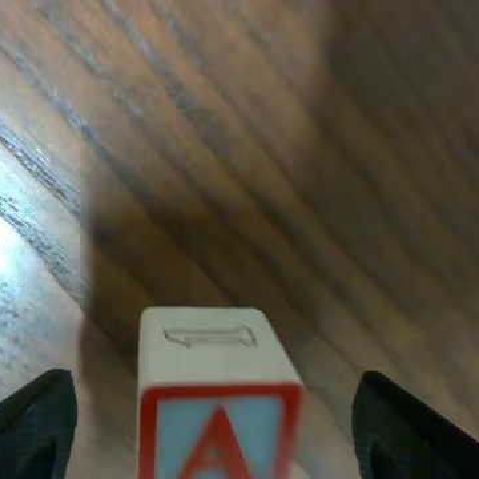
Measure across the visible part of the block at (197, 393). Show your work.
Actual size ≈ 2.9 cm
Edges: (138, 392), (302, 395)
Apparent size = √((302 - 138)² + (395 - 392)²) = 164 px
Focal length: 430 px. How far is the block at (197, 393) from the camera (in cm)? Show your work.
Distance from the camera = focal length · actual size / apparent size = 430 · 2.9 / 164 = 7.6 cm
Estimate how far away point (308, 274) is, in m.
0.106
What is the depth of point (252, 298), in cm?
10.6
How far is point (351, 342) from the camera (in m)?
0.114
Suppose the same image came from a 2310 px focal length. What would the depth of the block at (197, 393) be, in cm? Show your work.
Distance from the camera = focal length · actual size / apparent size = 2310 · 2.9 / 164 = 40.8 cm
